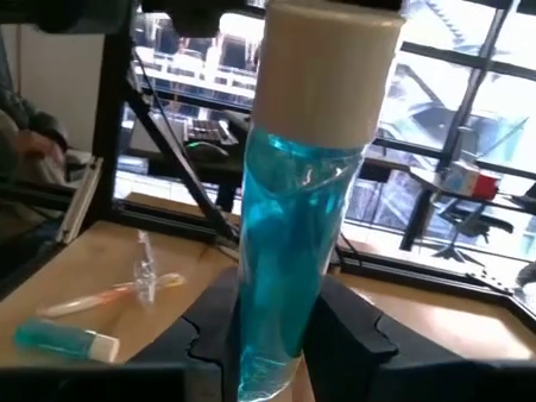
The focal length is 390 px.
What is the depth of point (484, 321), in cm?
60.4
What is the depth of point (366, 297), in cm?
59.5
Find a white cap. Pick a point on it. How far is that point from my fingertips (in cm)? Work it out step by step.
Where the fingertips would meet: at (274, 279), depth ≈ 10.9 cm
White cap: at (330, 41), depth ≈ 5.6 cm
Forward = object depth - fingertip depth = 5.6 - 10.9 = -5.3 cm
Right of the fingertips ≈ 0.3 cm
Down from the fingertips ≈ -4.4 cm
Total distance = √(forward² + right² + down²) = √((-5.3)² + 0.3² + (-4.4)²) = 6.9 cm
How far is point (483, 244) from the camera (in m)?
3.15
